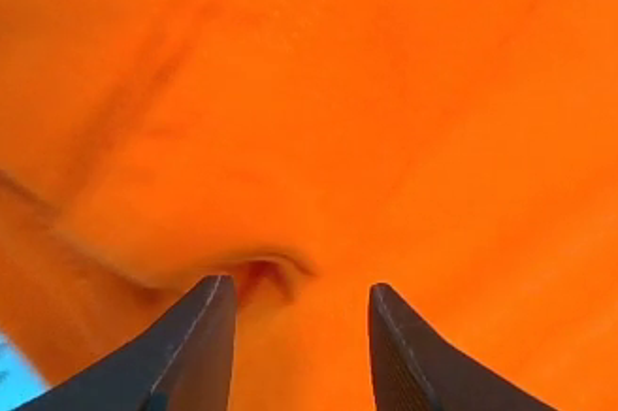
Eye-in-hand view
Q: Check whether the end effector's approach axis comes within 50 mm of the orange cloth at <528, 38>.
A: No.
Q: In the approach direction, what's the distance between the fingertips and the orange cloth at <528, 38>? (in mm)
A: 78 mm.
